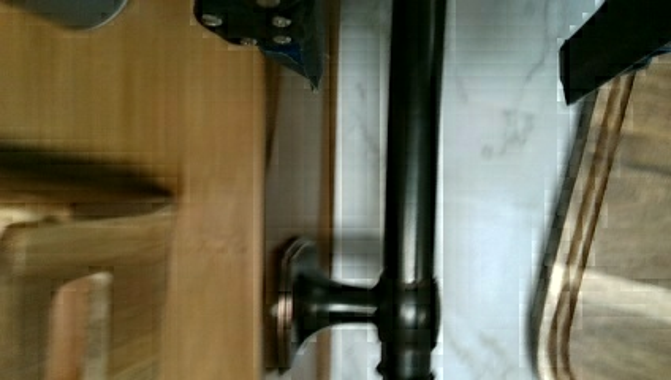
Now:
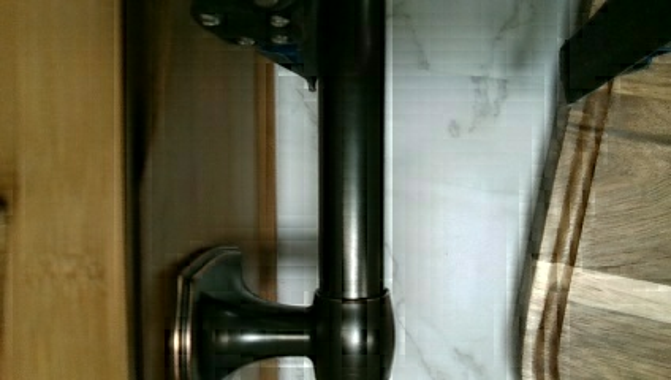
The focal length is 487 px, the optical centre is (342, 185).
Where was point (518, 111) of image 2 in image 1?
[542, 139]
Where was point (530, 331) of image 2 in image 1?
[546, 322]
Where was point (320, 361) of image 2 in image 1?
[384, 333]
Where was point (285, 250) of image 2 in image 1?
[340, 247]
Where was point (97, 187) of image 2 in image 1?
[244, 188]
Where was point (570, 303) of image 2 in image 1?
[580, 300]
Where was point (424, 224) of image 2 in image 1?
[459, 230]
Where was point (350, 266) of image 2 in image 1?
[408, 256]
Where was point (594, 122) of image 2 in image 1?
[606, 153]
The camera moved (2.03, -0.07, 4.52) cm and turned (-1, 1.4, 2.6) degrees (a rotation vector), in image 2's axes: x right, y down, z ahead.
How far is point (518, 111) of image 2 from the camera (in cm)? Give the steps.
Match in image 1: (542, 139)
Lens distortion: small
With the camera's turn undone = (542, 139) rotated by (1, -1.4, -2.6) degrees = (526, 122)
Shift in y = 122 − 111 = 11 px
Pixels from centre = 122 − 185 = -63 px
Depth = (focal length × move down − pixels from centre × move ahead) ÷ shift = (487 × (-0.07) − (-63) × 4.52) ÷ 11 = (-34.09 − (-284.76)) ÷ 11 = 250.67 ÷ 11 = 22.8 cm
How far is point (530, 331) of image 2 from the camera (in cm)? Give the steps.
Match in image 1: (546, 322)
Lens distortion: small
With the camera's turn undone = (546, 322) rotated by (1, -1.4, -2.6) degrees = (537, 303)
Shift in y = 303 − 331 = -28 px
Pixels from centre = 303 − 185 = 118 px
Depth = (focal length × move down − pixels from centre × move ahead) ÷ shift = (487 × (-0.07) − 118 × 4.52) ÷ (-28) = (-34.09 − 533.36) ÷ (-28) = -567.45 ÷ (-28) = 20.3 cm
